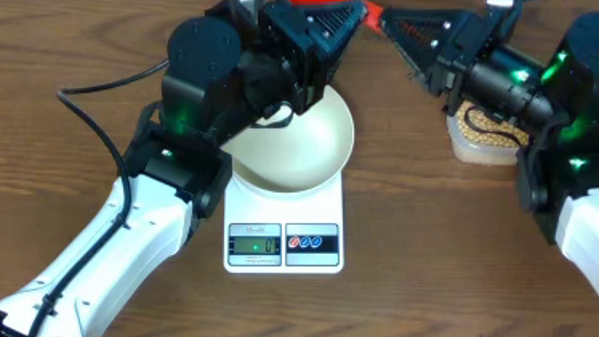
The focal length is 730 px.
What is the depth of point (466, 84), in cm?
64.6
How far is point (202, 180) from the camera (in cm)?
58.3
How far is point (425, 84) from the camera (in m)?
0.678
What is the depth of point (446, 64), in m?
0.622
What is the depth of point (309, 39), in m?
0.609
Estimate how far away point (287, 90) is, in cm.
64.3
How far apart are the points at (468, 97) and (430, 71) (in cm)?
4.3
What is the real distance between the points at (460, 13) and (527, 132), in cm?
12.2
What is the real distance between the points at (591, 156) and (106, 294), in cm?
40.6
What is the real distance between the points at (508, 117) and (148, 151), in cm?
32.2
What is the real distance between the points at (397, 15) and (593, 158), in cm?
21.8
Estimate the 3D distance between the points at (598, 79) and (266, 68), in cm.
25.8
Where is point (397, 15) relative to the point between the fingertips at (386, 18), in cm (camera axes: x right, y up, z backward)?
0.9, 0.1, 0.8
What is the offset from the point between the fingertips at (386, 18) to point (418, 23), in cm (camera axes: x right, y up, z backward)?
2.7, -0.8, 1.2
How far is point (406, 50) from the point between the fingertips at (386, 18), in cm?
4.2
